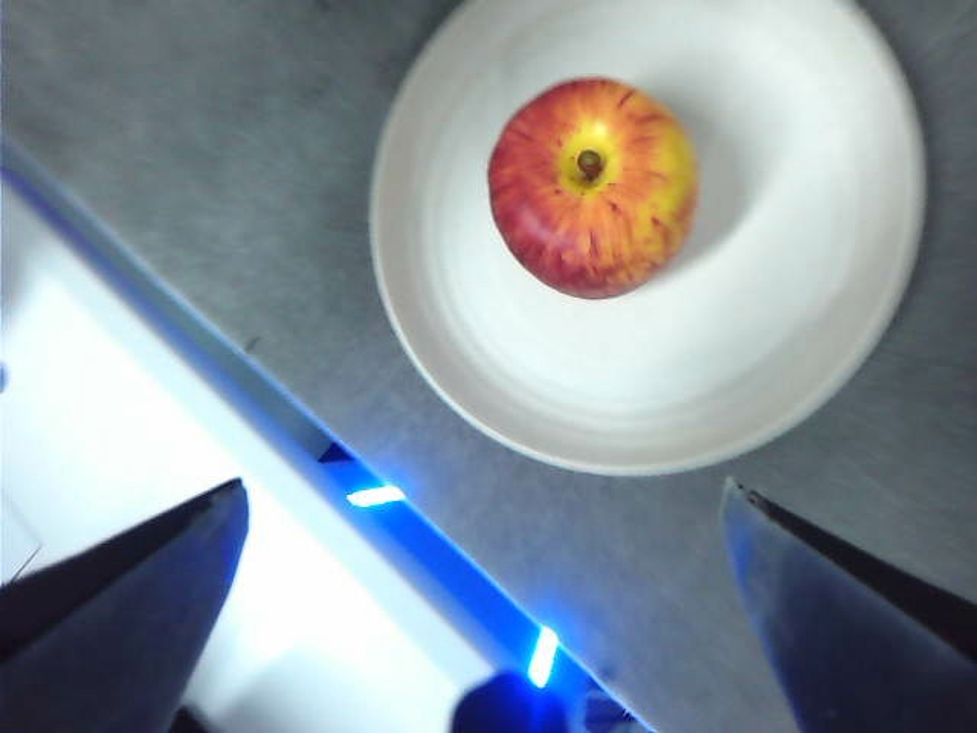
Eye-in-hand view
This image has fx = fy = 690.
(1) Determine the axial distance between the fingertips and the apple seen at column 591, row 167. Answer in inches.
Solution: 5 in
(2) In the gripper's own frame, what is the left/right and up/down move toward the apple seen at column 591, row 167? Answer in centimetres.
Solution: Right 3 cm / up 5 cm
